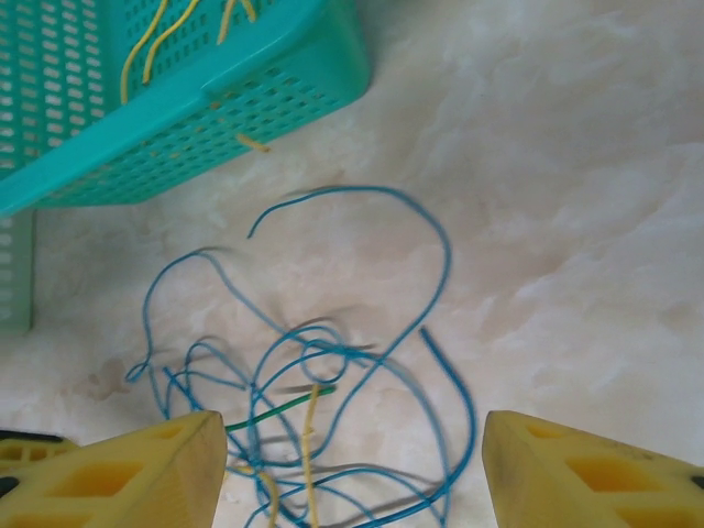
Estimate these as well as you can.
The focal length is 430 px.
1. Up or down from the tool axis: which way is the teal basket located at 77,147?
Up.
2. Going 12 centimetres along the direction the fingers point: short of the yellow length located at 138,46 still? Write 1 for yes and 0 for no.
1
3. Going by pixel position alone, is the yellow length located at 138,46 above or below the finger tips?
Above.
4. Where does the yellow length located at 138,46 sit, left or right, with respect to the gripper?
Left.
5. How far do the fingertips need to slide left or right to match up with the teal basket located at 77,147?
10.9 centimetres to the left.
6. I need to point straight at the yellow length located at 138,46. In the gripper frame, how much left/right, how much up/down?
15.5 centimetres to the left; 8.2 centimetres up.
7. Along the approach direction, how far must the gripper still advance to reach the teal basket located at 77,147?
Roughly 10.6 centimetres.
